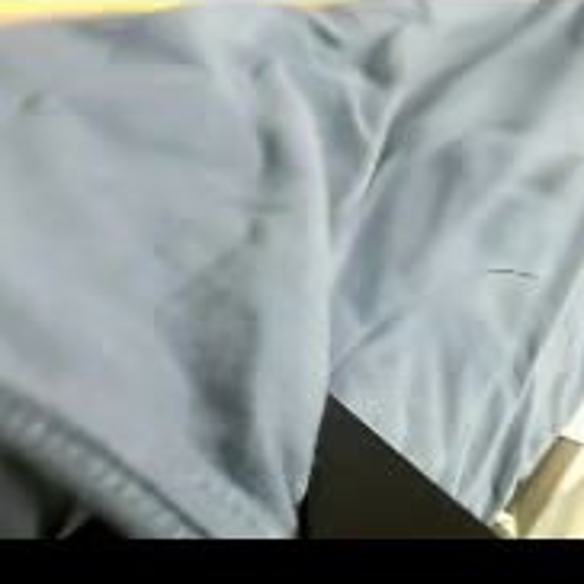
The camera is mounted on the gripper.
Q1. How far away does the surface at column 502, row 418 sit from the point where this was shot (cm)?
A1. approximately 48.2 centimetres

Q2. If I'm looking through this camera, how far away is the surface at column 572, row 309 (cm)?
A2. approximately 56.1 centimetres

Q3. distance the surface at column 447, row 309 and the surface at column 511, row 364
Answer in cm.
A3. approximately 9.7 centimetres

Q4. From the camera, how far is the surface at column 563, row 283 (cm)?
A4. approximately 53.1 centimetres

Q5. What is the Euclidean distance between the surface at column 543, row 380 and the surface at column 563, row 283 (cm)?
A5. approximately 6.7 centimetres

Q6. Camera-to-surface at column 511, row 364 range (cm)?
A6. approximately 48.4 centimetres

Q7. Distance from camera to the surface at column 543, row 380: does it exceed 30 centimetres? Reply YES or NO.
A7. YES

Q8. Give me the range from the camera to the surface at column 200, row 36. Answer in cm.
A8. approximately 28.9 centimetres

